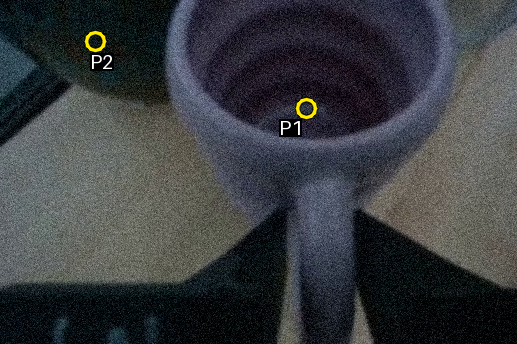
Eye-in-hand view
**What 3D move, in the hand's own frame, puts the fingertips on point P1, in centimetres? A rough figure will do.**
Left 0 cm / up 3 cm / forward 7 cm.

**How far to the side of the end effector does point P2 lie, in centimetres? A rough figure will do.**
Left 9 cm.

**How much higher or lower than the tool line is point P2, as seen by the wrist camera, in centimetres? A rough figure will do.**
Up 6 cm.

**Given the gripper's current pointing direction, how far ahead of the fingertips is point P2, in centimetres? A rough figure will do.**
3 cm.

